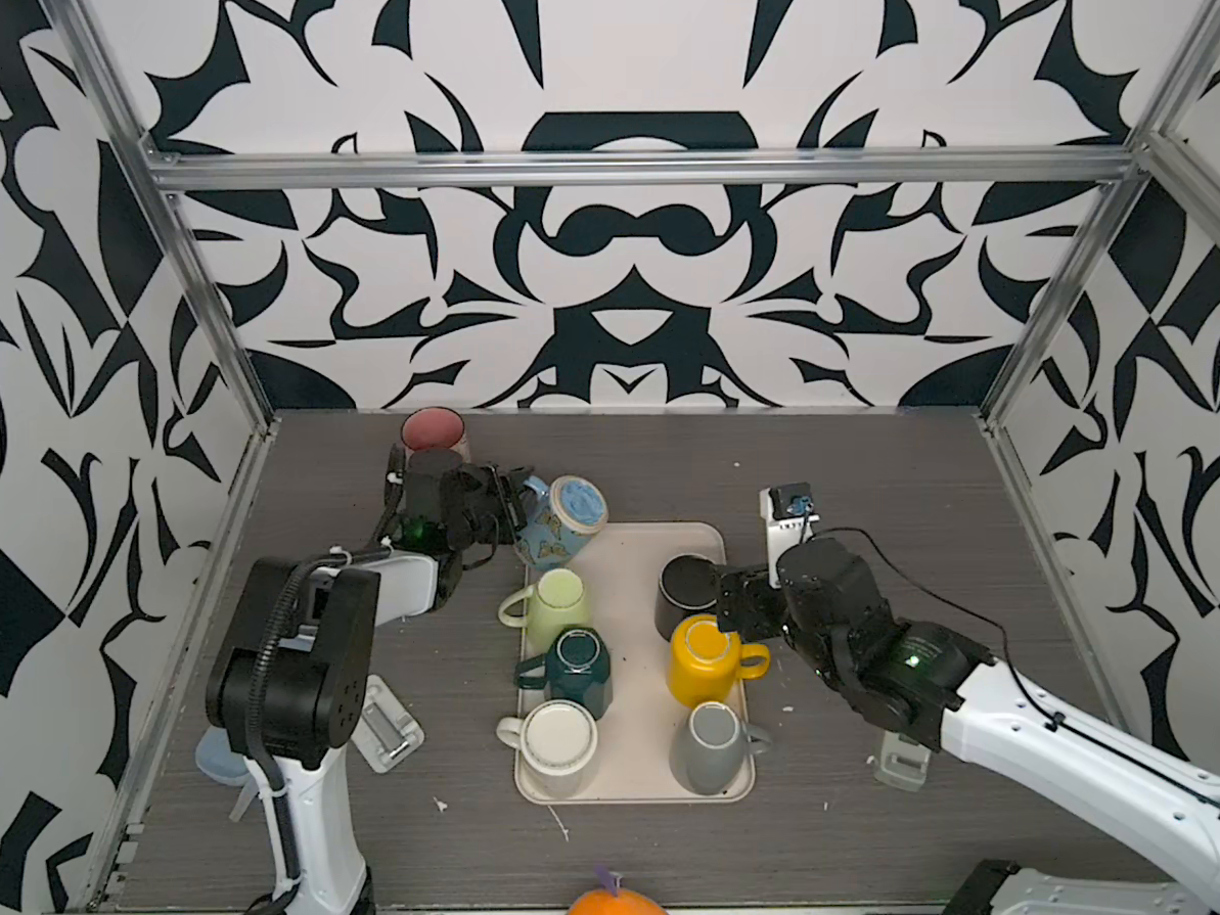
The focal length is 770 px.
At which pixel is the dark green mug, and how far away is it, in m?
(577, 666), 0.837 m
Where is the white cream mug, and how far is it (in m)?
(555, 741), 0.815 m
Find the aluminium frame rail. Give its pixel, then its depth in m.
(168, 168), 0.939 m
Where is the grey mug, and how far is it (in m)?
(708, 749), 0.791 m
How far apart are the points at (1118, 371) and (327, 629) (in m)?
1.009
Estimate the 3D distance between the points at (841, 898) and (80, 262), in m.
1.065
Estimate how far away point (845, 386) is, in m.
1.250
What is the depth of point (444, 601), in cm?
79.7
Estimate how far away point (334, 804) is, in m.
0.604
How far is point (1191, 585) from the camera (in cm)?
87.5
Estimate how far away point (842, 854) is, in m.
0.829
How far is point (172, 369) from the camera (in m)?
1.044
